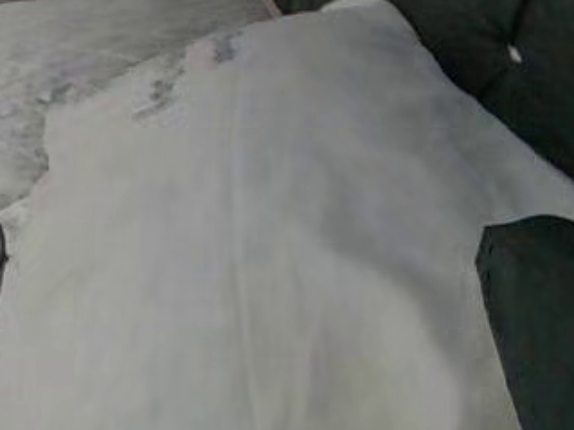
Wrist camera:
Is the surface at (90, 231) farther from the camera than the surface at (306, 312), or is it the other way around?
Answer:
surface at (90, 231)
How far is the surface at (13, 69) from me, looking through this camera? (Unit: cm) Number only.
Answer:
98.3
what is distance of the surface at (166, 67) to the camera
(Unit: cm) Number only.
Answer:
50.5
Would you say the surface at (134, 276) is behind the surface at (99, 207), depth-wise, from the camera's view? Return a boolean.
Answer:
False
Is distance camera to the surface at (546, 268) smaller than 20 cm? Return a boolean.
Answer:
True
